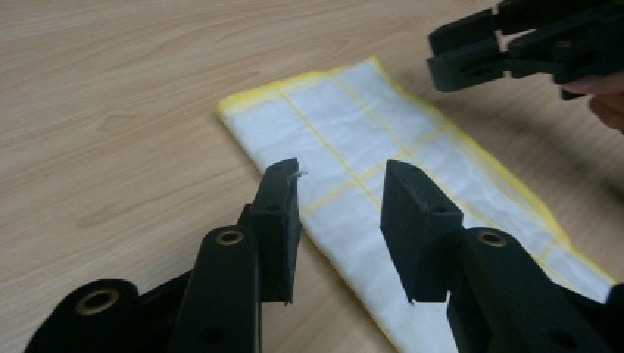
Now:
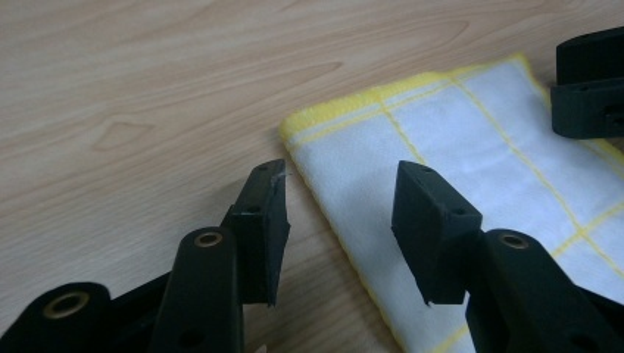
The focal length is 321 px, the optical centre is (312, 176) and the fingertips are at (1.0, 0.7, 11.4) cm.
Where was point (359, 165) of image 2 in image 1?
[265, 123]
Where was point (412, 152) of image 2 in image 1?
[298, 115]
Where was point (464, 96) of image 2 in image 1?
[334, 83]
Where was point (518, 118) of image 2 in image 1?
[369, 92]
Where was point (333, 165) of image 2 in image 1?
[250, 124]
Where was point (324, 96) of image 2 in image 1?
[243, 88]
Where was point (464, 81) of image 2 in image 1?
[336, 75]
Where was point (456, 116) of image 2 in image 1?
[328, 94]
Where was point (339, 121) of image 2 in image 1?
[252, 101]
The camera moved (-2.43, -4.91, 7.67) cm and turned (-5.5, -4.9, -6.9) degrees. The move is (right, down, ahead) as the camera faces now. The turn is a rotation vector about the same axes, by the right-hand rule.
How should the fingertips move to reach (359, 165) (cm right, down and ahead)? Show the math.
Match in image 1: (265, 123)
Lens distortion: small
Without the rotation = (265, 123) rotated by (5.5, 4.9, 6.9) degrees = (301, 88)
Shift in y = 88 - 165 = -77 px
Pixels from centre = 88 - 176 = -88 px
Depth = (focal length * move down - pixels from centre * move ahead) / shift = (321 * (-4.91) - (-88) * 7.67) / (-77) = (-1576.11 - (-674.96)) / (-77) = -901.15 / (-77) = 11.7 cm
Right of the camera = (x - centre x) * depth / focal length = (359 - 312) * 11.7 / 321 = 1.7 cm
Down from the camera = (y - centre y) * depth / focal length = (165 - 176) * 11.7 / 321 = -0.4 cm
Offset = (right, down, depth) - fingertips = (1.7, -0.4, 11.7) - (1.0, 0.7, 11.4) = (0.7, -1.1, 0.3) cm
Would the fingertips close on that exact spot? maybe
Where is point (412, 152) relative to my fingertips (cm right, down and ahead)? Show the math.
Match in image 1: (298, 115)
Lens distortion: small
Without the rotation = (298, 115) rotated by (5.5, 4.9, 6.9) degrees = (335, 83)
Shift in x = 335 - 412 = -77 px
Pixels from centre = 335 - 312 = 23 px
Depth = (focal length * move right - pixels from centre * move ahead) / shift = (321 * (-2.43) - 23 * 7.67) / (-77) = (-780.03 - 176.41) / (-77) = -956.44 / (-77) = 12.4 cm
Right of the camera = (x - centre x) * depth / focal length = (412 - 312) * 12.4 / 321 = 3.9 cm
Down from the camera = (y - centre y) * depth / focal length = (152 - 176) * 12.4 / 321 = -0.9 cm
Offset = (right, down, depth) - fingertips = (3.9, -0.9, 12.4) - (1.0, 0.7, 11.4) = (2.9, -1.6, 1.0) cm
Would the fingertips close on that exact spot? no
